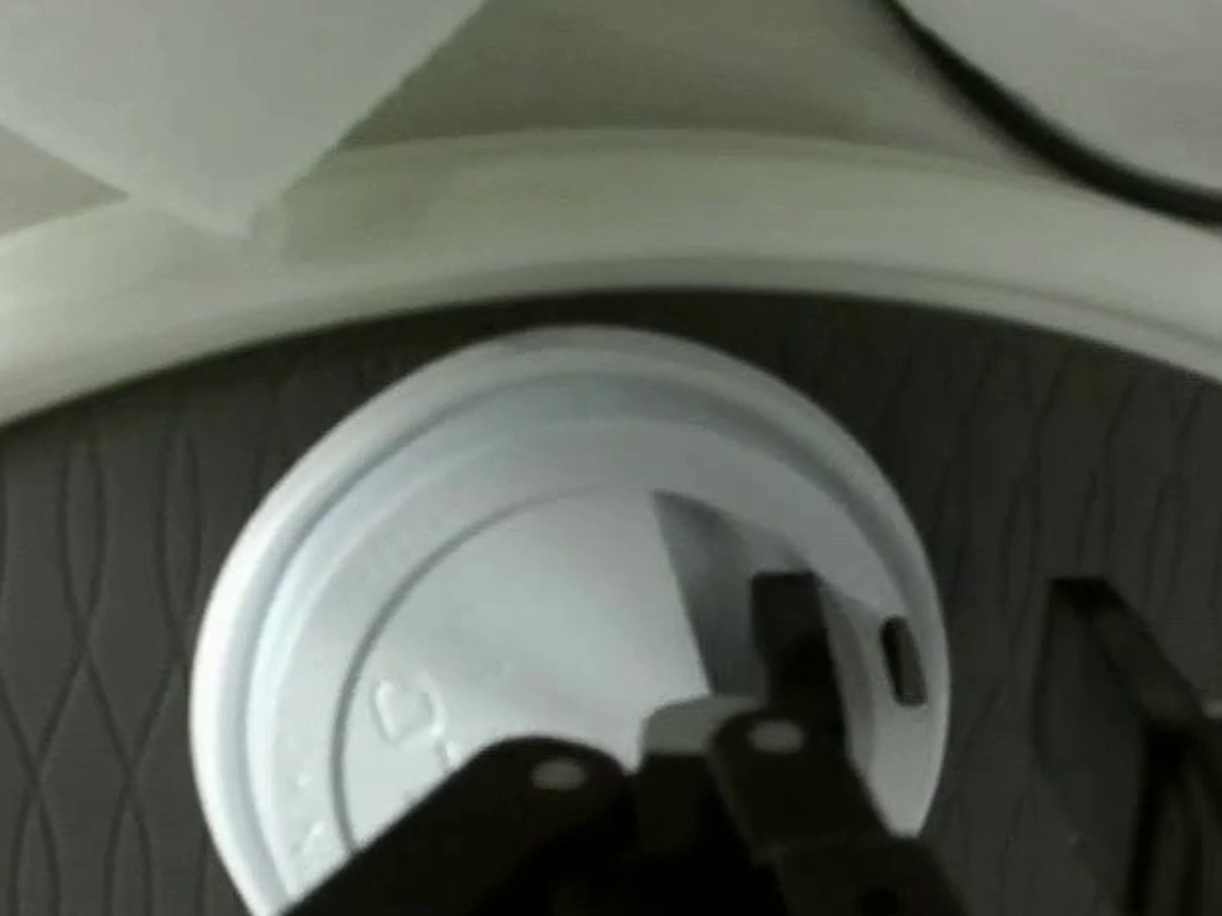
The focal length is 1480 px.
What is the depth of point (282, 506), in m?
0.165
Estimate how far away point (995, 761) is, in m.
0.195
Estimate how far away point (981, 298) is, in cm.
18.0
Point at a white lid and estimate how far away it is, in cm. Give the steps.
Pixel: (514, 598)
Edges: (194, 656), (924, 553)
Apparent span = √((924 − 194)² + (656 − 553)²) = 737 px
Actual span ≈ 8.4 cm
Depth = focal length × actual span ÷ apparent span = 1480 × 8.4 ÷ 737 = 16.9 cm
